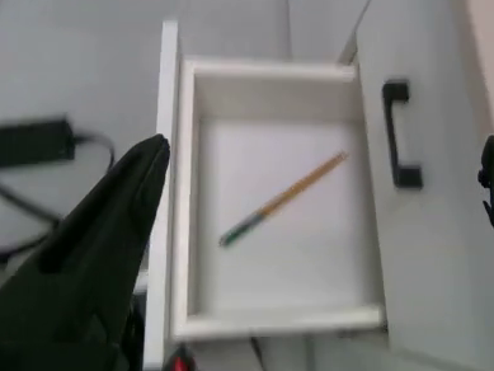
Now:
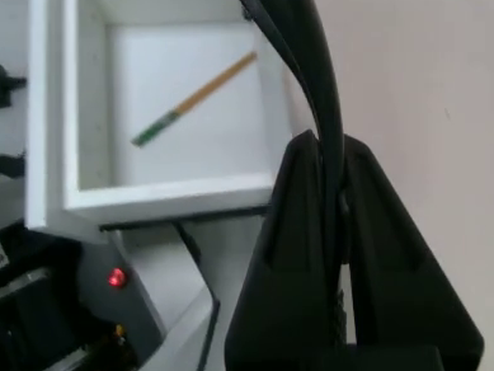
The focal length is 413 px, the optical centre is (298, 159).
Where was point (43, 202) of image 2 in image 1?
[162, 338]
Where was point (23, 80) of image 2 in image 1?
[90, 138]
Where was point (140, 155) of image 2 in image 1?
[225, 259]
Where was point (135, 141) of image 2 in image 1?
[221, 243]
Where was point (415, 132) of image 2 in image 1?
out of view
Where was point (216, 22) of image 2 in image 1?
[307, 119]
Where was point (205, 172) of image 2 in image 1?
[289, 279]
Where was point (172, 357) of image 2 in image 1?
out of view
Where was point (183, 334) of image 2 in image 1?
out of view
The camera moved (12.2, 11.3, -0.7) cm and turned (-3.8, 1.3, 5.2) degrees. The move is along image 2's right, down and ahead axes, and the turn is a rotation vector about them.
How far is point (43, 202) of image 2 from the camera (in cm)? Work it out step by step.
In image 1: (162, 338)
Lens distortion: small
Without the rotation = (162, 338) rotated by (3.8, -1.3, -5.2) degrees = (171, 319)
Disparity in x = 171 - 43 = 128 px
Pixels from centre = 171 - 298 = -127 px
Depth = (focal length * move right - pixels from centre * move ahead) / disparity = (413 * 12.2 - (-127) * (-0.7)) / 128 = (5038.6 - 88.9) / 128 = 4949.7 / 128 = 38.7 cm
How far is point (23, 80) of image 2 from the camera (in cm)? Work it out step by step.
In image 1: (90, 138)
Lens distortion: small
Without the rotation = (90, 138) rotated by (3.8, -1.3, -5.2) degrees = (75, 130)
Disparity in x = 75 - 23 = 52 px
Pixels from centre = 75 - 298 = -223 px
Depth = (focal length * move right - pixels from centre * move ahead) / disparity = (413 * 12.2 - (-223) * (-0.7)) / 52 = (5038.6 - 156.1) / 52 = 4882.5 / 52 = 93.9 cm
